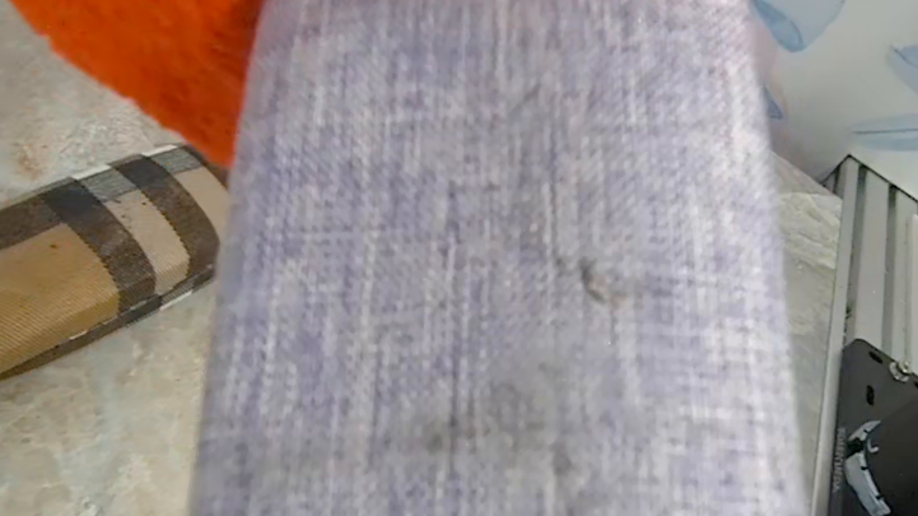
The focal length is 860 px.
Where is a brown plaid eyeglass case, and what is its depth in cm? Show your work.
Position in the image: (85, 254)
Opposite edges: (23, 197), (85, 343)
Size in the image = √((85 - 23)² + (343 - 197)²) = 159 px
Real size ≈ 6.1 cm
Depth = focal length · real size / size in the image = 860 · 6.1 / 159 = 33.0 cm
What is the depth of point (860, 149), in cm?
70.4
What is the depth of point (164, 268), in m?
0.346
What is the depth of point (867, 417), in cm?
51.5
